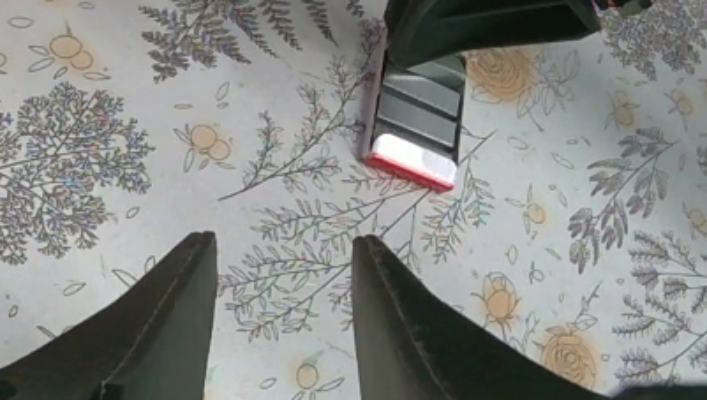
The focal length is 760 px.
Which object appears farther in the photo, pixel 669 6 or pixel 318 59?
pixel 669 6

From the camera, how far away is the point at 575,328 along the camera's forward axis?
325 millimetres

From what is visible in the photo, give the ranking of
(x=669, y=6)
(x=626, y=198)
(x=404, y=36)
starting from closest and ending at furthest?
(x=404, y=36) < (x=626, y=198) < (x=669, y=6)

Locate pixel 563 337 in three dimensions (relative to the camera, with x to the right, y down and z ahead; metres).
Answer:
(0.085, 0.055, 0.320)

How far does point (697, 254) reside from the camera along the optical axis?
37.4cm

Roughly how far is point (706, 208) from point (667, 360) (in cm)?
9.1

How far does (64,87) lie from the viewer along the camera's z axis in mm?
261

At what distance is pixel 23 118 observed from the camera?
250mm

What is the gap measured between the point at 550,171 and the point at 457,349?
273 millimetres

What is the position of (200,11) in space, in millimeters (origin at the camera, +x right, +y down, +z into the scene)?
(-62, -76, 298)

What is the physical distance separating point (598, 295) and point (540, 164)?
62 millimetres

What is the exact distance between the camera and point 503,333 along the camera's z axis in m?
0.307

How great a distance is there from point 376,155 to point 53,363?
8.91 inches

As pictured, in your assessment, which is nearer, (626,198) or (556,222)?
(556,222)

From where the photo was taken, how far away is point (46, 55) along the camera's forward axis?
10.31 inches

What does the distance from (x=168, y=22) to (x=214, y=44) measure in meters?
0.020

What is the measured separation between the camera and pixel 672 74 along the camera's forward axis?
0.419 m

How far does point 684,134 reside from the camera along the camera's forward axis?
0.404 metres

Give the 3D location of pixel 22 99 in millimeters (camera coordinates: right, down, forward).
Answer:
(-115, -35, 252)

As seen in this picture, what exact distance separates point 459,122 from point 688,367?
14.7cm

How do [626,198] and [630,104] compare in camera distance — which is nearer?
[626,198]

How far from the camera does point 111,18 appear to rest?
279 millimetres

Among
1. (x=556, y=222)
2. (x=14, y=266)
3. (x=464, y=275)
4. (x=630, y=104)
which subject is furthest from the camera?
(x=630, y=104)
